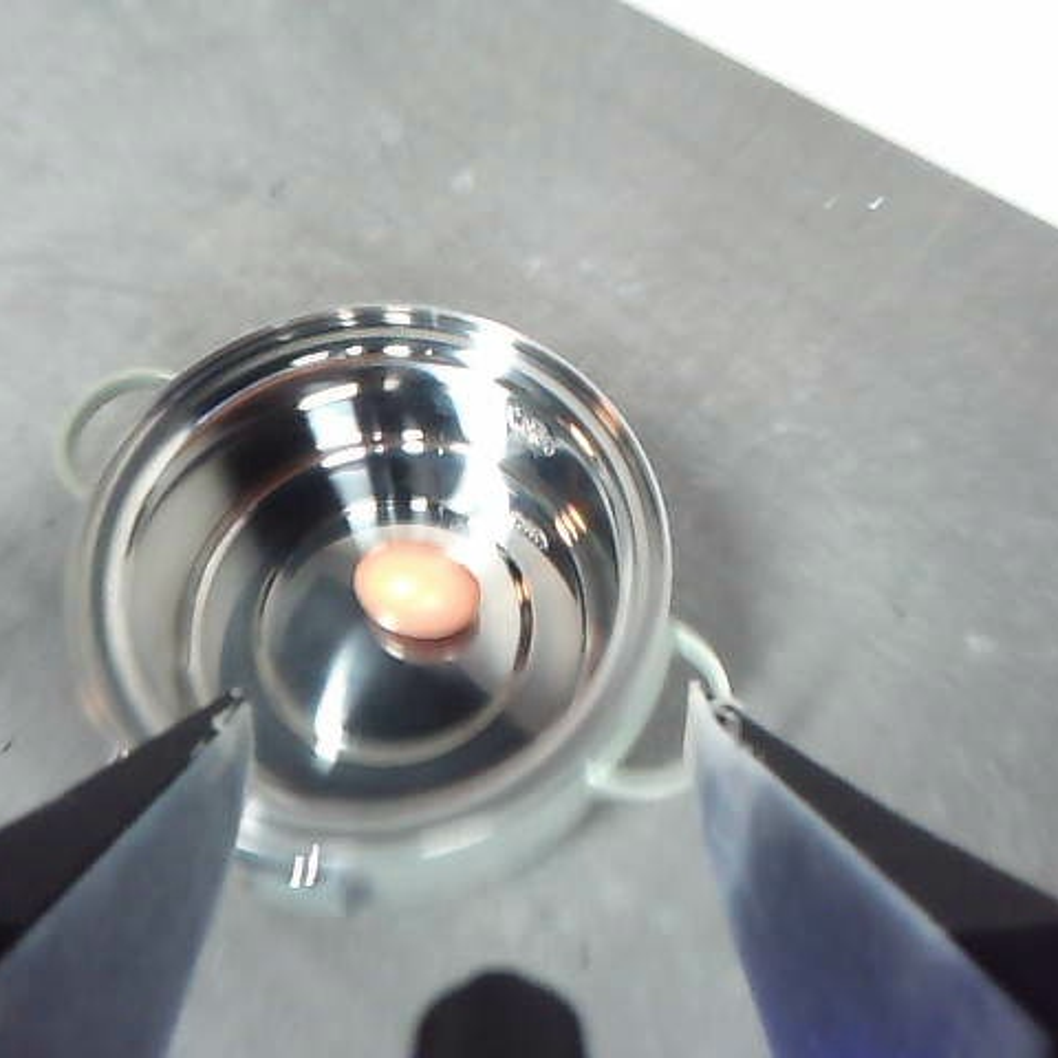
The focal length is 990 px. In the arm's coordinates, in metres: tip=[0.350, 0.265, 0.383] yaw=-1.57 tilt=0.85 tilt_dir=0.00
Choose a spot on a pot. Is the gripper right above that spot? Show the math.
Pot: at (294, 651)
Going straight down, the gripper lands at: (475, 950)
Offset right in the image: about -0.084 m
Offset up in the image: about 0.119 m
Image right, in the arm's axes = (cos(yaw), sin(yaw)) = (cos(-1.57), sin(-1.57)) = (0.001, -1.000)
Image up, in the arm's axes = (-sin(yaw), cos(yaw)) = (1.000, 0.001)
Move = offset right * image right + offset up * image up = -0.084 * (0.001, -1.000) + 0.119 * (1.000, 0.001) = (0.119, 0.084) m
Target = tip + move = (0.350, 0.265) + (0.119, 0.084) = (0.469, 0.349) m
Length of the move = sqrt(0.119^2 + 0.084^2) = 0.146 m
Lined up (within 0.02 m)? 0.146 >= 0.02, so no
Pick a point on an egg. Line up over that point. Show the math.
Egg: at (417, 591)
Going straight down, the gripper lands at: (475, 950)
Offset right in the image: about -0.027 m
Offset up in the image: about 0.136 m
Image right, in the arm's axes = (cos(yaw), sin(yaw)) = (cos(-1.57), sin(-1.57)) = (0.001, -1.000)
Image up, in the arm's axes = (-sin(yaw), cos(yaw)) = (1.000, 0.001)
Move = offset right * image right + offset up * image up = -0.027 * (0.001, -1.000) + 0.136 * (1.000, 0.001) = (0.136, 0.027) m
Target = tip + move = (0.350, 0.265) + (0.136, 0.027) = (0.486, 0.292) m
Length of the move = sqrt(0.136^2 + 0.027^2) = 0.139 m
Lined up before moving (within 0.02 m)? 0.139 >= 0.02, so no
